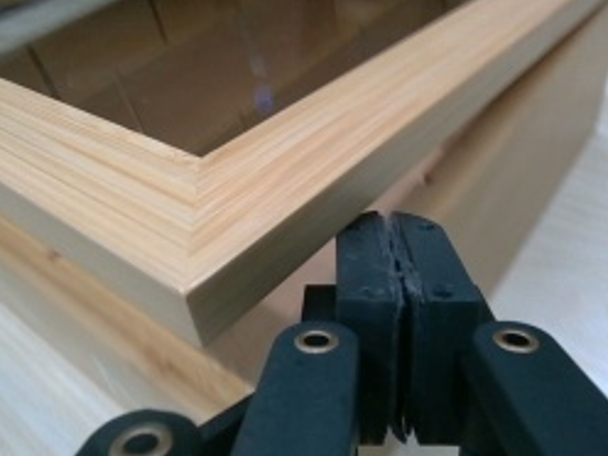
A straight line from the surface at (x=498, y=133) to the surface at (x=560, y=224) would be 8.3 cm long.
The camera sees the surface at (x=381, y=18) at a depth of 27.4 cm.
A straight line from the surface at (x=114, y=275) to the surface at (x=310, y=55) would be 24.8 cm long.
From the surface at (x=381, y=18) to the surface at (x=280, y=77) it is 6.4 cm.
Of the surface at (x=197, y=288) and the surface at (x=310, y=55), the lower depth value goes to the surface at (x=197, y=288).
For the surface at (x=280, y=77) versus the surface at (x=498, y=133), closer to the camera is the surface at (x=498, y=133).
